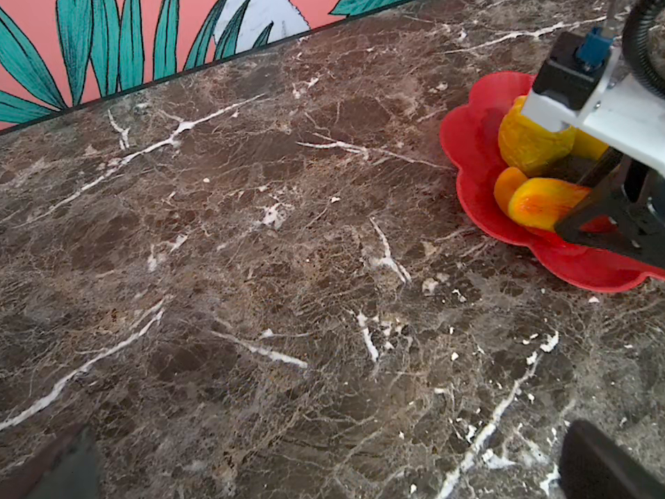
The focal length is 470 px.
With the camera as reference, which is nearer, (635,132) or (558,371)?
(635,132)

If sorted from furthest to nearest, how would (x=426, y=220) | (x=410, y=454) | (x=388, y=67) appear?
(x=388, y=67)
(x=426, y=220)
(x=410, y=454)

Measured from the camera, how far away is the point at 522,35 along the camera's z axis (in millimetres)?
611

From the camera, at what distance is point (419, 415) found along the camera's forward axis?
36.4 centimetres

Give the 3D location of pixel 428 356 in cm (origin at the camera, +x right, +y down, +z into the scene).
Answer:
(7.5, 7.6, 38.5)

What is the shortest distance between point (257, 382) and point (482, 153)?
10.94 inches

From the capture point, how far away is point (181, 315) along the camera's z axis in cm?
40.8

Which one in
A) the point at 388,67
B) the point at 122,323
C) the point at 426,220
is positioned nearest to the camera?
the point at 122,323

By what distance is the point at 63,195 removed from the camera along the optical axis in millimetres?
478

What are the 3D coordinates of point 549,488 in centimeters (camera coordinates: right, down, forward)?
(14.5, 14.6, 33.9)

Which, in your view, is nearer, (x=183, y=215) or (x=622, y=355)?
(x=622, y=355)

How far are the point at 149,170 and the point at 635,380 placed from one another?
474mm

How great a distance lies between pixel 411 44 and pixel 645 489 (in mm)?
601

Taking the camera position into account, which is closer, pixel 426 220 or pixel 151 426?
pixel 151 426

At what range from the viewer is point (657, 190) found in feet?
0.84

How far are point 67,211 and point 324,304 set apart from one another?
0.28m

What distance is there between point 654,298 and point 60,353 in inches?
19.45

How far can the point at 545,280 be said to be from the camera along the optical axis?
16.43 inches

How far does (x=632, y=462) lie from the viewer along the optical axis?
0.09 metres

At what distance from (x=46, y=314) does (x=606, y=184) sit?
0.44 meters

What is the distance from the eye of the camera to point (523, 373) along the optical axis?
0.38 meters

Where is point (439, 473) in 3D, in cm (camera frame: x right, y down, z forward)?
(7.3, 14.0, 34.5)

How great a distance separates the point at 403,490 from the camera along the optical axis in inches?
13.40
